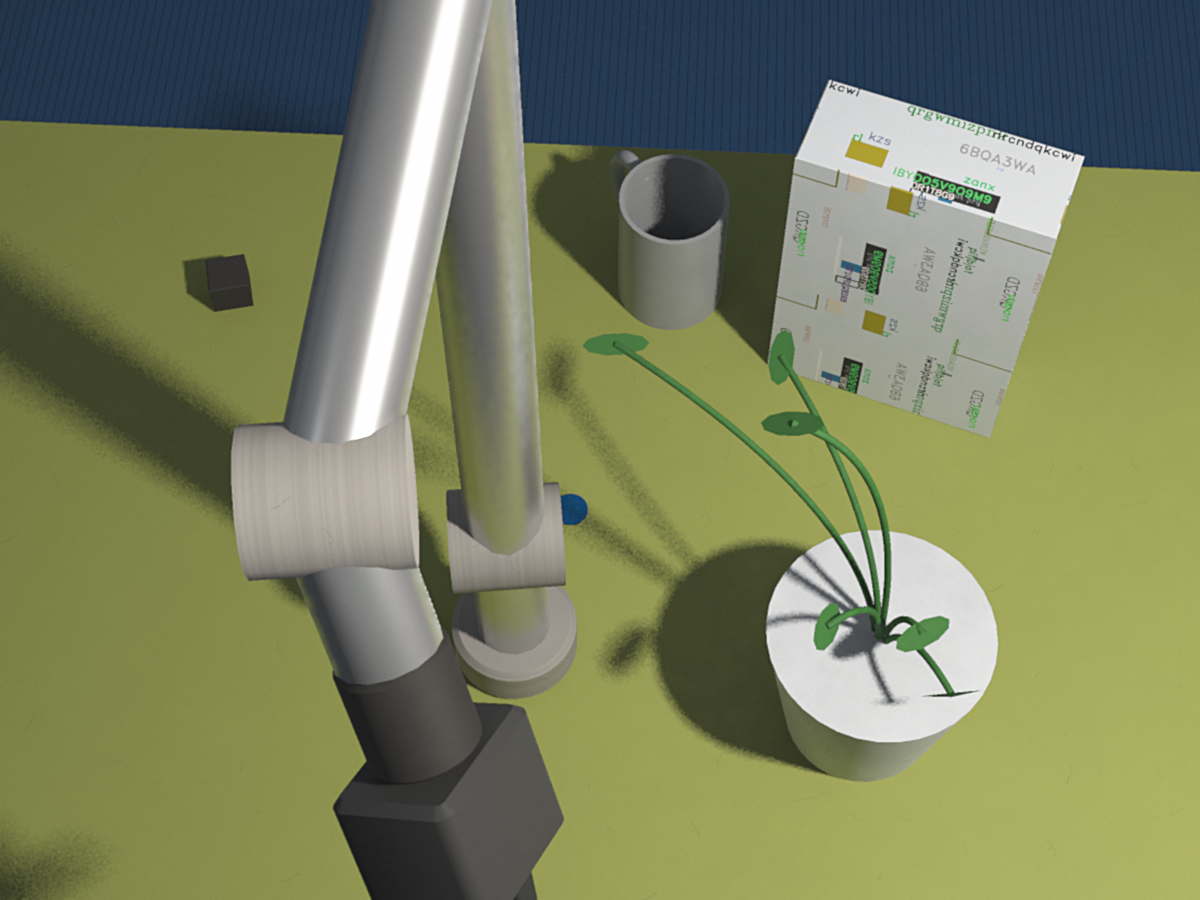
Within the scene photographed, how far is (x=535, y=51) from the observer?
8.738 feet

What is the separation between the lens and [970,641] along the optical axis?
3.774 ft

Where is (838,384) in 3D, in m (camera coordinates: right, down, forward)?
(0.157, -0.043, 1.360)

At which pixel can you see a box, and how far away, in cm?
(916, 254), 120.8 cm

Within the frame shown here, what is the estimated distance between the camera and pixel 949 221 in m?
1.171

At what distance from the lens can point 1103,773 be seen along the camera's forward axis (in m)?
1.235

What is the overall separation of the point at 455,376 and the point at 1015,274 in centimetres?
37.2

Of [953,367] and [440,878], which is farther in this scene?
[953,367]

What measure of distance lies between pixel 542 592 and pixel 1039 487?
35.2cm

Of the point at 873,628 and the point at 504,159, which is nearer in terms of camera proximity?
the point at 504,159

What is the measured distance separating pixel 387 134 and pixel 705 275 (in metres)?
0.614

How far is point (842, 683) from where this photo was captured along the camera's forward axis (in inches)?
44.81

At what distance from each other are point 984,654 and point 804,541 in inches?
7.56

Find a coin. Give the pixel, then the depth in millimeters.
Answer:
[573,509], 1319 millimeters

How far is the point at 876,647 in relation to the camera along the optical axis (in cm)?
114.9

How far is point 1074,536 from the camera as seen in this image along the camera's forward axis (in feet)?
4.303

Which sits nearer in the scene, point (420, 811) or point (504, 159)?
point (420, 811)

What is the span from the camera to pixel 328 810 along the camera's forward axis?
1.224 m

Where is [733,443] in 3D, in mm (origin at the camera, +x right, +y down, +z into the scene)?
(87, -4, 1345)
